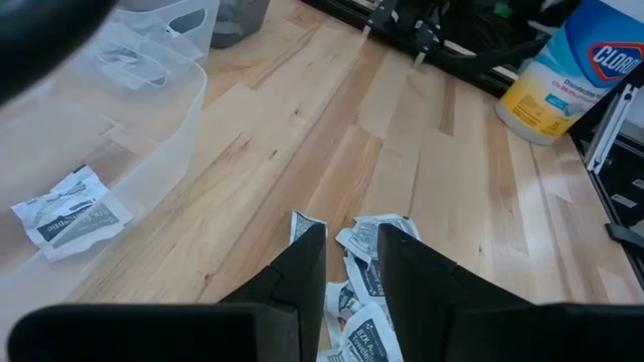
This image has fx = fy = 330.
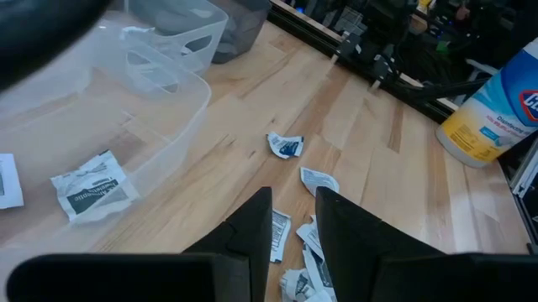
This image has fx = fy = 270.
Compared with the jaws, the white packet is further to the left in the image.
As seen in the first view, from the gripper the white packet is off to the left.
